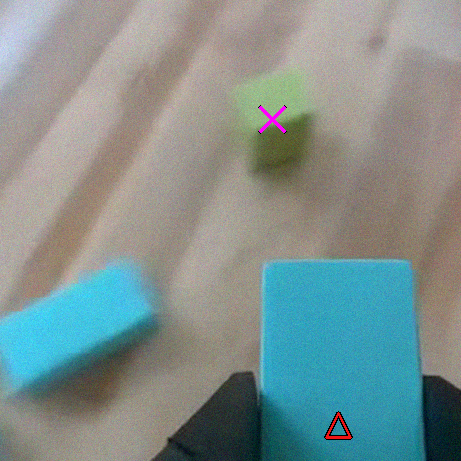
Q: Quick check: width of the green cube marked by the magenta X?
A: 3.2 cm
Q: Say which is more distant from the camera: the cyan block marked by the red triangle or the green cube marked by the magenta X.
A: The green cube
